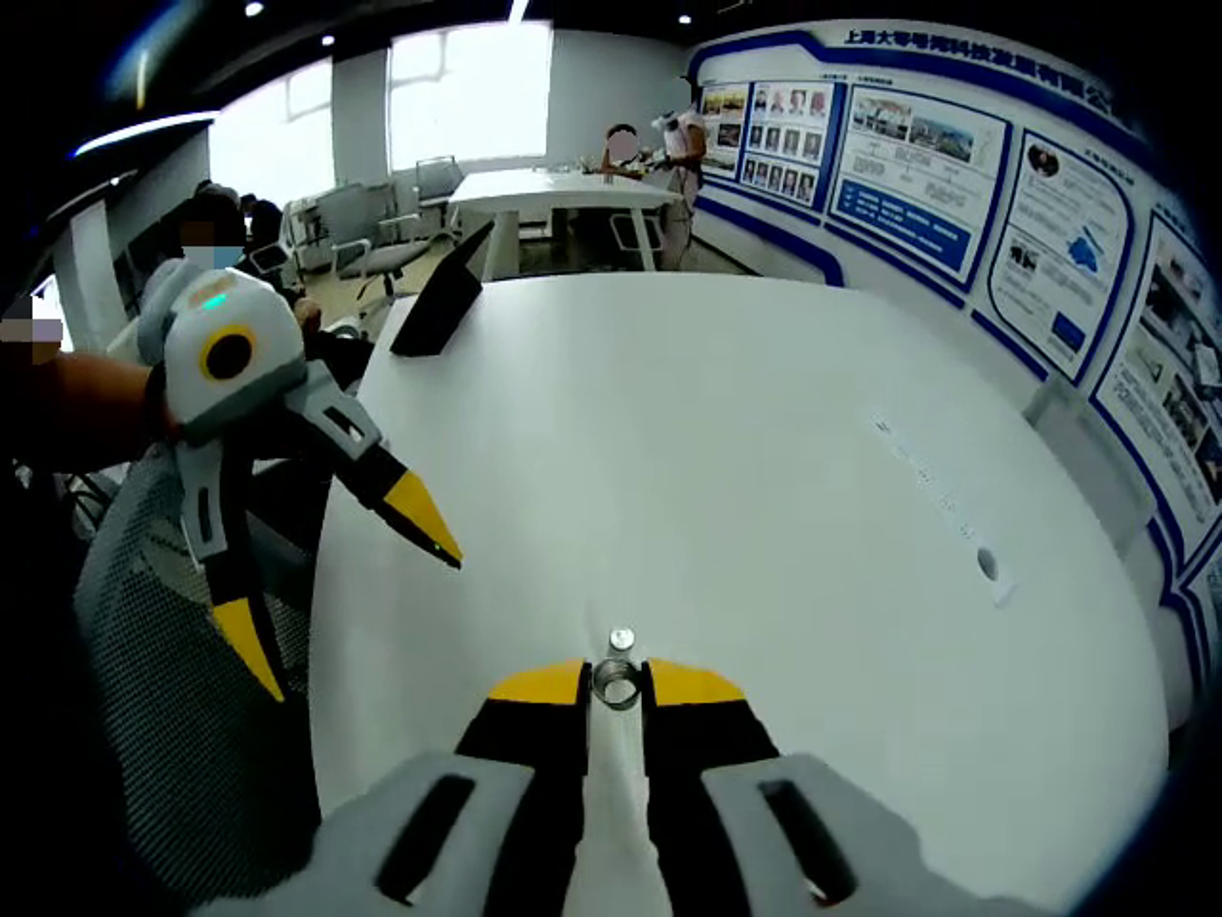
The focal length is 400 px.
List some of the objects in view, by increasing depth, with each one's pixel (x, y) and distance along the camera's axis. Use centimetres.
white table: [802, 495]; 32.7 cm
white table: [501, 195]; 149.4 cm
gray office chair: [359, 249]; 160.1 cm
gray office chair: [438, 178]; 288.3 cm

